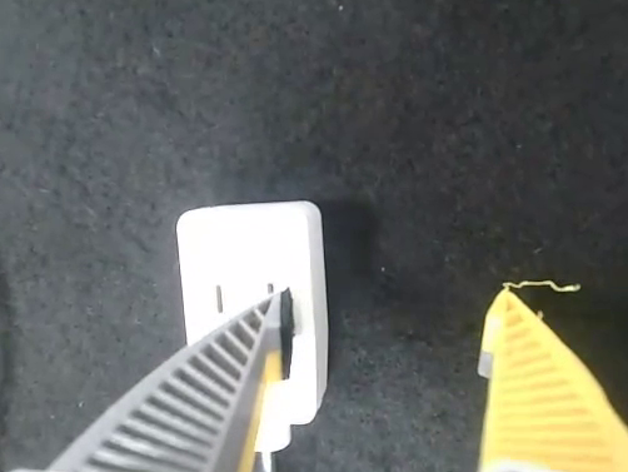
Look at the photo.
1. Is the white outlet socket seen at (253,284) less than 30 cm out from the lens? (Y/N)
Y
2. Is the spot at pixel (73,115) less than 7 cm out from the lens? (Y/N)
N
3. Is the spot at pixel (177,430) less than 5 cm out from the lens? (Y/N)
N
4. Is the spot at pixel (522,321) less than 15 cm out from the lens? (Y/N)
Y
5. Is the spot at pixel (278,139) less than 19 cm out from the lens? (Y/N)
Y
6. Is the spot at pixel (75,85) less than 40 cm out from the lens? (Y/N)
Y
